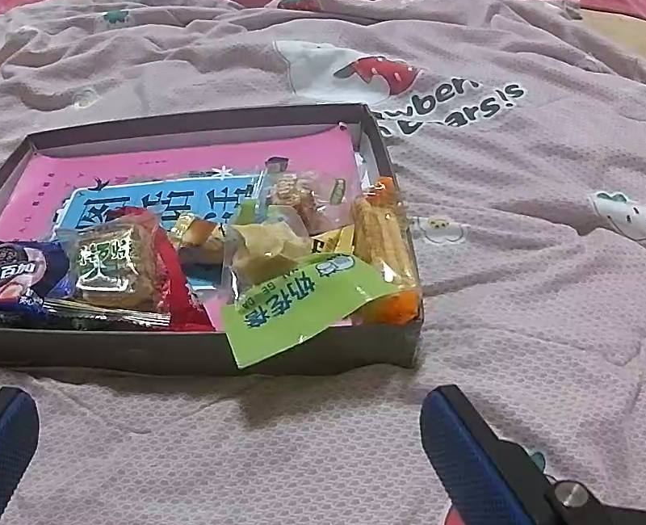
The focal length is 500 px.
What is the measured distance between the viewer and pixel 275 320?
0.227m

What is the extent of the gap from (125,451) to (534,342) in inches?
8.29

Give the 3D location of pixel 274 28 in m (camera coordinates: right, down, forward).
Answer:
(-0.051, -0.287, 0.561)

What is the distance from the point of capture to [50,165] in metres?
0.385

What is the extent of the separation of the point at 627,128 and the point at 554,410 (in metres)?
0.306

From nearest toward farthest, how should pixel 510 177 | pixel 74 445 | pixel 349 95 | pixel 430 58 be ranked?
pixel 74 445 → pixel 510 177 → pixel 349 95 → pixel 430 58

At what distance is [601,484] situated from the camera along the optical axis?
178mm

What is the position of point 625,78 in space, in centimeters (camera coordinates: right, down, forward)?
(34.1, -19.2, 44.3)

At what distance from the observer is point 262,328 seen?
0.740ft

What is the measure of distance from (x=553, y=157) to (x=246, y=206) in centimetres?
24.3

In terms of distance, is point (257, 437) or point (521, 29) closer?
point (257, 437)

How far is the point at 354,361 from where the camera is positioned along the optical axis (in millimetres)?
244

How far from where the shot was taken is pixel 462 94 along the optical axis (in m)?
0.405

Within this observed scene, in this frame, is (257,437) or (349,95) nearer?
(257,437)

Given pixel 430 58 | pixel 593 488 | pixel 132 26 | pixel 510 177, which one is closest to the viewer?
pixel 593 488

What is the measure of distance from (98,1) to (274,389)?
2.148 feet

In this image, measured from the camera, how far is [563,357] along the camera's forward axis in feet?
0.750

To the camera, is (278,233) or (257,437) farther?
(278,233)

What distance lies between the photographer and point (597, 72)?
469 millimetres

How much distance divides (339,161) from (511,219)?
137mm

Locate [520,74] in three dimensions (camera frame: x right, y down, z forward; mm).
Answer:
(213, -190, 463)

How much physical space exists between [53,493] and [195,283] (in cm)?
14.7

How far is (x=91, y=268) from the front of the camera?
23.6cm
